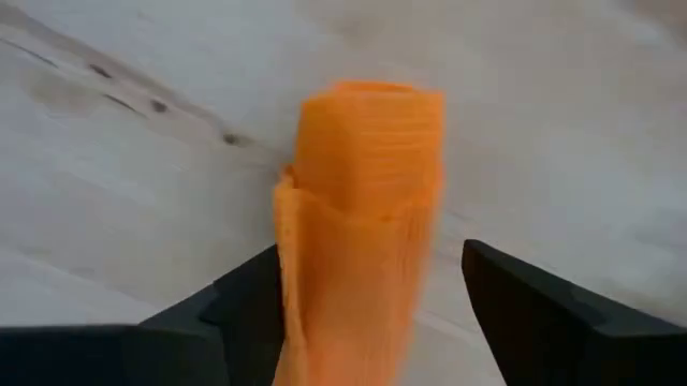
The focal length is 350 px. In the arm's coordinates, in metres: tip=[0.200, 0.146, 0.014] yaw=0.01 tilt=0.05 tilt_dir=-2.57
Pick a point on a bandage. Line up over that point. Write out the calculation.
Bandage: pixel (360, 224)
Going straight down, the gripper lands at: (383, 253)
Gap right in the picture ≈ -0.007 m
Gap up in the picture ≈ 0.017 m
Picture right, in the arm's axes = (cos(yaw), sin(yaw)) = (cos(0.01), sin(0.01)) = (1.000, 0.010)
Picture up, in the arm's axes = (-sin(yaw), cos(yaw)) = (-0.010, 1.000)
Move = gap right · picture right + gap up · picture up = -0.007 · (1.000, 0.010) + 0.017 · (-0.010, 1.000) = (-0.007, 0.017) m
Target = tip + move = (0.200, 0.146) + (-0.007, 0.017) = (0.193, 0.163) m
Distance to move = √((-0.007)² + 0.017²) = 0.018 m
Lined up before moving (within 0.02 m)? 0.018 < 0.02, so yes
